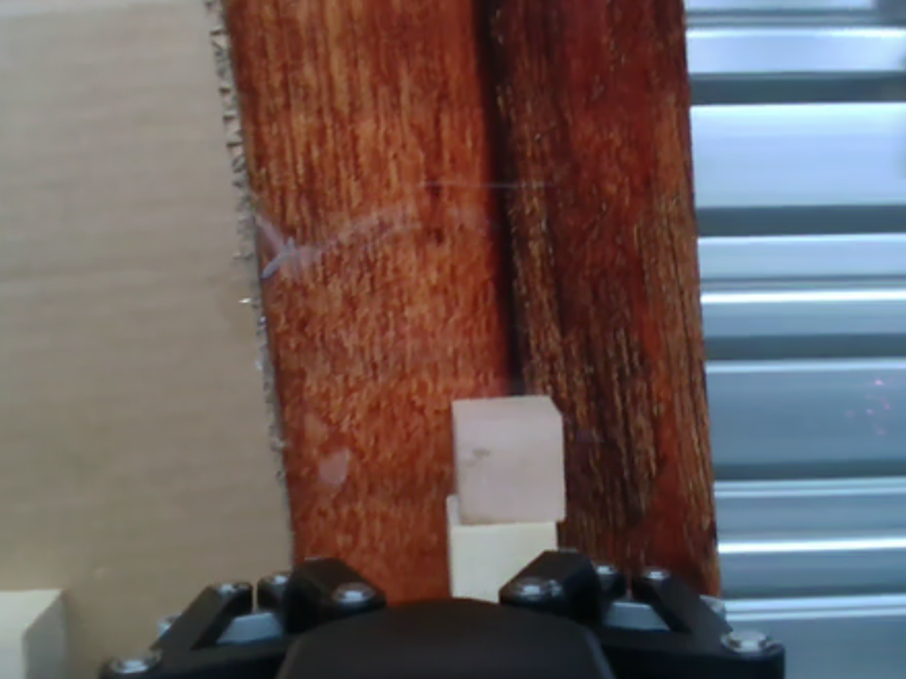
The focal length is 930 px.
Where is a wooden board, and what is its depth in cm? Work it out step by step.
Position in the image: (351, 19)
Opposite edges: (264, 279), (500, 255)
Span in pixels = √((500 - 264)² + (279 - 255)²) = 237 px
Real span ≈ 7.2 cm
Depth = focal length × real span / span in pixels = 930 × 7.2 / 237 = 28.3 cm
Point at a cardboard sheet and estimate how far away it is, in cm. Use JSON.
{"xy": [33, 439], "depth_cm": 27.3}
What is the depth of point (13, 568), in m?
0.28
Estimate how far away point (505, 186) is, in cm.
28.0
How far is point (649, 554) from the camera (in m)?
0.29
